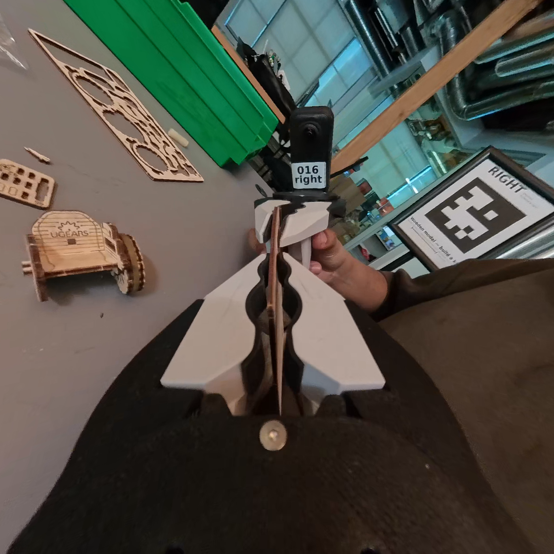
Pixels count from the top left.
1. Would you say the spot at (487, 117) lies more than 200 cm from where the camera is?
yes
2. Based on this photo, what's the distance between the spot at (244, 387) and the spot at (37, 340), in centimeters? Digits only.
10.2
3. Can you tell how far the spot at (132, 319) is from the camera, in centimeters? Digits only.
14.0
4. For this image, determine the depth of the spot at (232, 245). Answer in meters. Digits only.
0.273
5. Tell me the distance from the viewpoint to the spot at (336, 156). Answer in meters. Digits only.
2.496
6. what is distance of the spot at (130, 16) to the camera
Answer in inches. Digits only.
11.4
